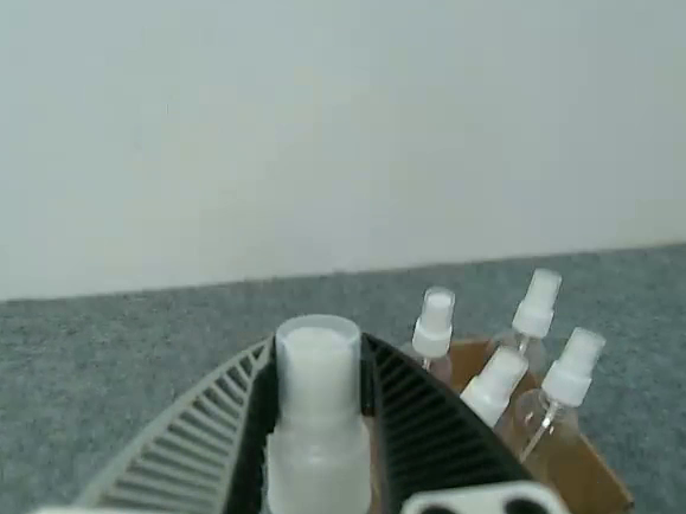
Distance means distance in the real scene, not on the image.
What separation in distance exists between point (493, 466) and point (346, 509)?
64 millimetres

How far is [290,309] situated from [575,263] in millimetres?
374

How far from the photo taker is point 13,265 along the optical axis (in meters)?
0.561

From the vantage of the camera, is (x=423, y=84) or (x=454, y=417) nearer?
(x=454, y=417)

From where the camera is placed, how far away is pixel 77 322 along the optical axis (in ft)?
1.787

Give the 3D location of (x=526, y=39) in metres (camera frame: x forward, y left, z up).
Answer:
(0.552, -0.189, 0.224)

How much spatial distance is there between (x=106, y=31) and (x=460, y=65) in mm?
334

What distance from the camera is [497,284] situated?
2.170 feet

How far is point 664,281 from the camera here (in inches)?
26.75

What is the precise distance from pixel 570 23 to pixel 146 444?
603mm

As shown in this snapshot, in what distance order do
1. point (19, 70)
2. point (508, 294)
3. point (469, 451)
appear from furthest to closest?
point (508, 294) > point (19, 70) > point (469, 451)

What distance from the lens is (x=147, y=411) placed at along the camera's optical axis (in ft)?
1.503

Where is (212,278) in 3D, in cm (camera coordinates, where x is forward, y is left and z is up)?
(62.2, 15.1, -2.5)

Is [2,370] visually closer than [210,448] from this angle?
No

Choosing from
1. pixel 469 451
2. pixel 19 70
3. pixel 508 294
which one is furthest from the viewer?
pixel 508 294

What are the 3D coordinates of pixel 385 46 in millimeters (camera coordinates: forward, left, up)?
(521, -41, 204)

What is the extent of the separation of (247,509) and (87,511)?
0.081 ft

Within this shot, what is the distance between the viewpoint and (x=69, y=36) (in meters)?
0.452

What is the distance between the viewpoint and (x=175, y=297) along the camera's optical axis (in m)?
0.590

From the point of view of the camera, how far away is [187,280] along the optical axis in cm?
61.6

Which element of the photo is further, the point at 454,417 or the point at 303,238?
the point at 303,238

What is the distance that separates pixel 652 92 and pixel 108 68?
590mm

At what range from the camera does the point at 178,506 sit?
77 millimetres
